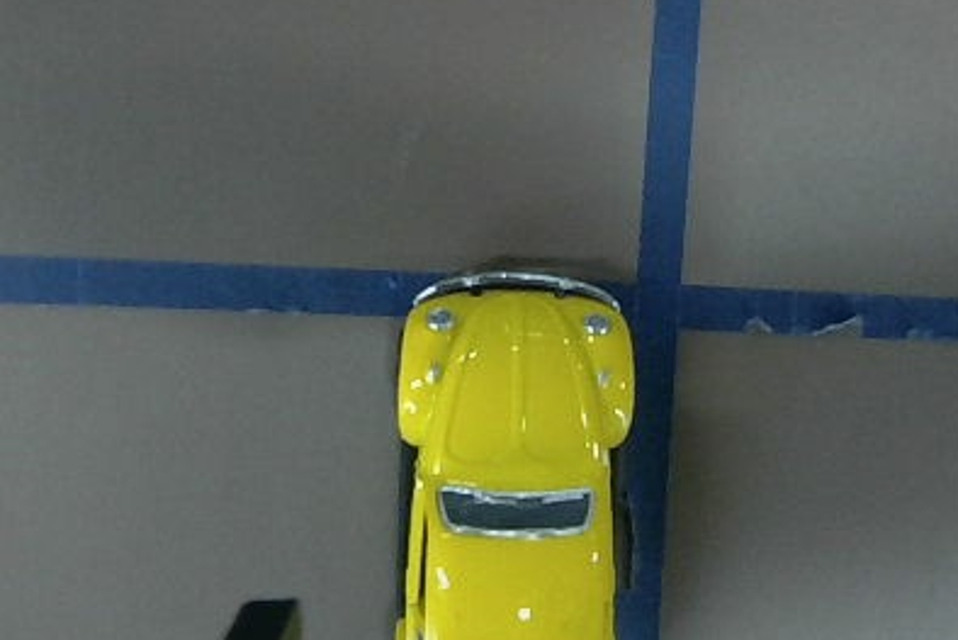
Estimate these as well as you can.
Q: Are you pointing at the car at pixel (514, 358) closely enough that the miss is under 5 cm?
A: yep
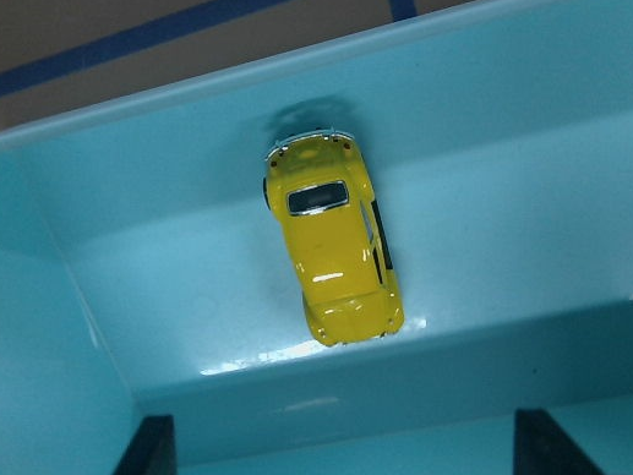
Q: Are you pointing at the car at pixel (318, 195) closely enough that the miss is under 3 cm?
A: nope
